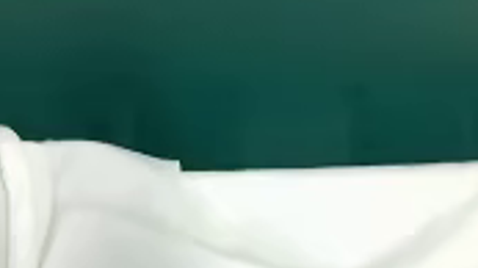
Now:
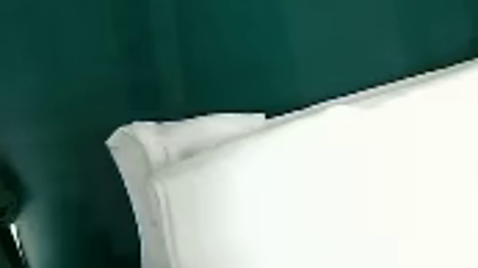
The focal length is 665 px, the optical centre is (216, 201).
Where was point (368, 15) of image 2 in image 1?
[346, 26]
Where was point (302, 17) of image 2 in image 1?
[264, 14]
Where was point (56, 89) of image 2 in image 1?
out of view
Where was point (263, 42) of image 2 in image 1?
[211, 34]
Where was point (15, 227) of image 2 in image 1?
out of view
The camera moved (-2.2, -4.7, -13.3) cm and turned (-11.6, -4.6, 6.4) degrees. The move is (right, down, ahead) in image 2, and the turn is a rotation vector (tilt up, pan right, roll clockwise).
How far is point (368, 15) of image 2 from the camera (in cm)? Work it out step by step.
Same point in image 1: (346, 26)
Lens distortion: small
With the camera's turn undone = (346, 26) rotated by (11.6, 4.6, -6.4) degrees = (385, -152)
Parallax in y = -152 - 15 = -167 px
Pixels from centre = -152 - 201 = -353 px
Depth = (focal length * move down - pixels from centre * move ahead) / parallax = (665 * (-4.7) - (-353) * (-13.3)) / (-167) = (-3125.5 - 4694.9) / (-167) = -7820.4 / (-167) = 46.8 cm
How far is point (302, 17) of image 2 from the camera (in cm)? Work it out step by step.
Same point in image 1: (264, 14)
Lens distortion: small
With the camera's turn undone = (264, 14) rotated by (11.6, 4.6, -6.4) degrees = (293, -152)
Parallax in y = -152 - 17 = -169 px
Pixels from centre = -152 - 201 = -353 px
Depth = (focal length * move down - pixels from centre * move ahead) / parallax = (665 * (-4.7) - (-353) * (-13.3)) / (-169) = (-3125.5 - 4694.9) / (-169) = -7820.4 / (-169) = 46.3 cm
